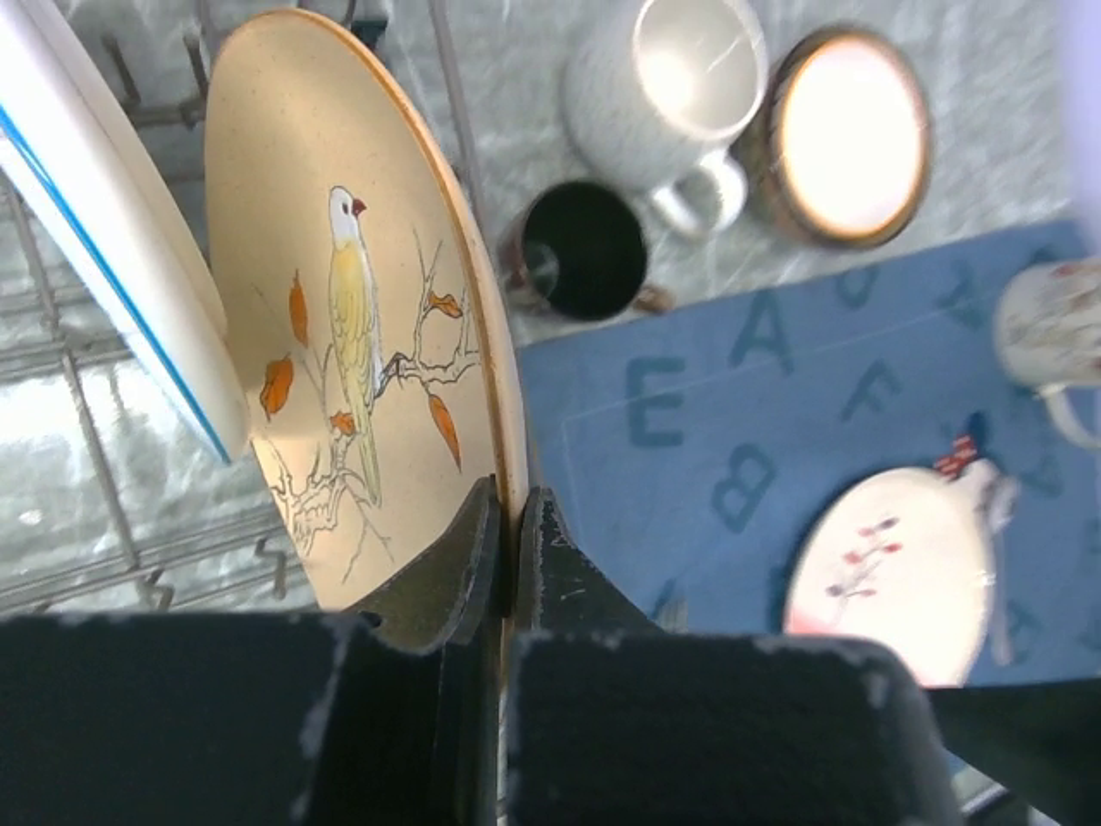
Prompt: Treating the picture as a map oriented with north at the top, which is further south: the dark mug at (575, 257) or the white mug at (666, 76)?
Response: the dark mug

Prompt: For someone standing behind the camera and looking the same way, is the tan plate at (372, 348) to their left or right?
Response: left

